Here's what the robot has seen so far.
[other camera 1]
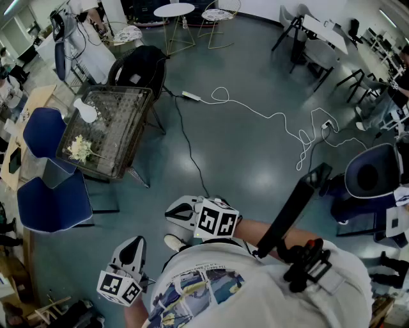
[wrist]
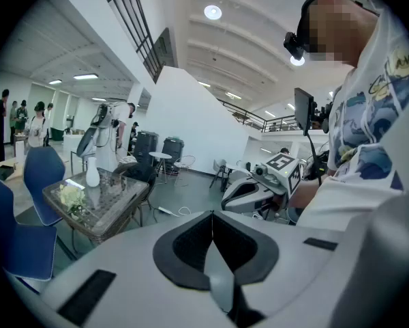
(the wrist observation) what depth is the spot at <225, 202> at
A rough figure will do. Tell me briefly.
Somewhere near 0.2 m.
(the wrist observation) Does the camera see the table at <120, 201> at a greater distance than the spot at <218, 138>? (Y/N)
N
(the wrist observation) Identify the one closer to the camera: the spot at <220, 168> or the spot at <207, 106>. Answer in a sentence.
It's the spot at <220, 168>.
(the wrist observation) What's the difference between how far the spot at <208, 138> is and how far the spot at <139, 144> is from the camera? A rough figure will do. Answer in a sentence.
That's about 1.0 m.
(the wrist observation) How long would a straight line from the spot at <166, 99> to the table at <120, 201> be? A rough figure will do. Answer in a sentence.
It's about 3.8 m.
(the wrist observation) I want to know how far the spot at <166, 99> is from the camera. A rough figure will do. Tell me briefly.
3.3 m from the camera.
